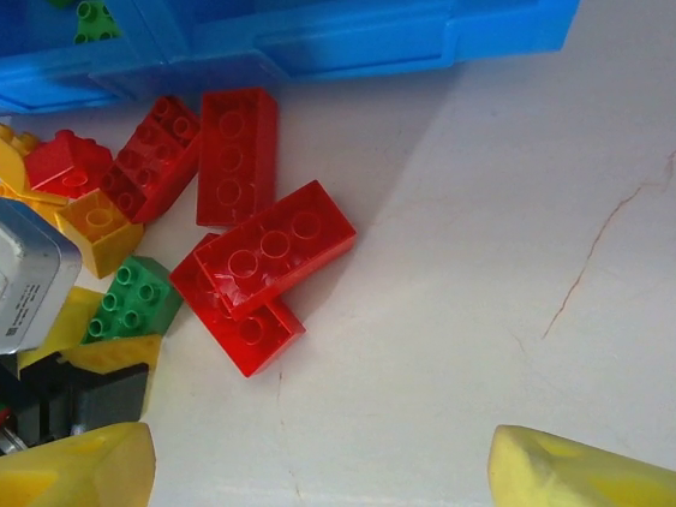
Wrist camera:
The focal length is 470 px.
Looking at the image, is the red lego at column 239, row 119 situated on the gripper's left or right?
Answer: Left, that's it.
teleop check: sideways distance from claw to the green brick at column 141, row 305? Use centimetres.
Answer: I'd say 9 centimetres to the left.
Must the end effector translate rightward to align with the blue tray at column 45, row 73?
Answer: nope
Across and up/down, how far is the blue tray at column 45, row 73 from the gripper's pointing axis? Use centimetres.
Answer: You'd move 13 centimetres to the left and 6 centimetres up.
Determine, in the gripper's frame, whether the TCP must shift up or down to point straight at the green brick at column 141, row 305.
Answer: The gripper should go down.
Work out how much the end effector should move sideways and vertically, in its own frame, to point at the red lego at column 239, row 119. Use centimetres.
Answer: The alignment correction needed for the red lego at column 239, row 119 in the gripper's frame is 4 centimetres to the left and 4 centimetres up.
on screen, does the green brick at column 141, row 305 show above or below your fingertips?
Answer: The green brick at column 141, row 305 appears above the fingertips in the picture.
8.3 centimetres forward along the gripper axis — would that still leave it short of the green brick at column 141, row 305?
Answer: yep
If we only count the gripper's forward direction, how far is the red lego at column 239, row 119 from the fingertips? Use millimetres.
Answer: I'd say 161 millimetres.
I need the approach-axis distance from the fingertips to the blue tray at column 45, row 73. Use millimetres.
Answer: 165 millimetres from the fingertips.
